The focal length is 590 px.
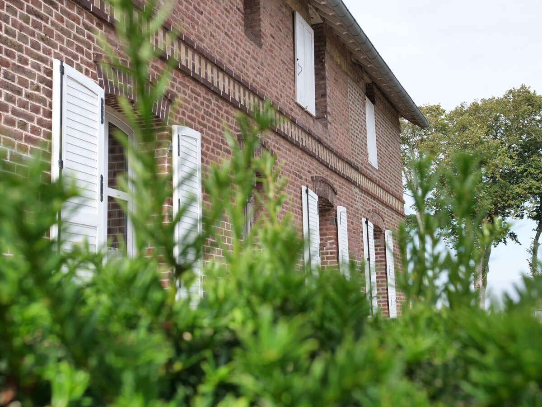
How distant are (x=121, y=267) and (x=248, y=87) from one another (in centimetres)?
746

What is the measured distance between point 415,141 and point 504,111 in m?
5.24

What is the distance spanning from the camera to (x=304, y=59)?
10672mm

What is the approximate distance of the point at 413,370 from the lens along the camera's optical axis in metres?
0.87

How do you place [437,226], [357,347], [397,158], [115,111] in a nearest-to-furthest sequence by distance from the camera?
[357,347], [437,226], [115,111], [397,158]

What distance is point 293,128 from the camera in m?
9.73

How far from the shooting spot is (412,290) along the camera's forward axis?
1.09 m

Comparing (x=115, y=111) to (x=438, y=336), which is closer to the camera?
(x=438, y=336)

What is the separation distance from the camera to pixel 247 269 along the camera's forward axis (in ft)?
2.94

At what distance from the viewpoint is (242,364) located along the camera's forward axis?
69 cm

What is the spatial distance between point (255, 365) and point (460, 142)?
34279 mm

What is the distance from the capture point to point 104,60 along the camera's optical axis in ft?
17.8

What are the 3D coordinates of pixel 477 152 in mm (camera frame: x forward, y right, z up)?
(1103, 385, 95)

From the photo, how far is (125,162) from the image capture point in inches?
256

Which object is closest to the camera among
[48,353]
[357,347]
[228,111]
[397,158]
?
[357,347]

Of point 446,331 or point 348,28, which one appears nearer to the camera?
point 446,331

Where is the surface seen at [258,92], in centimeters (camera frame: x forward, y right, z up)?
(859, -18, 161)

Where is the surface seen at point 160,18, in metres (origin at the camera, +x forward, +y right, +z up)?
(0.87, -0.16, 0.27)

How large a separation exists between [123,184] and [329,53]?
11743 millimetres

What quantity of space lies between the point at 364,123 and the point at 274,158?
13.1 metres

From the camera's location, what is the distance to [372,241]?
44.0 ft

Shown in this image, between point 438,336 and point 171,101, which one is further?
point 171,101

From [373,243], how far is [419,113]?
5.30 meters
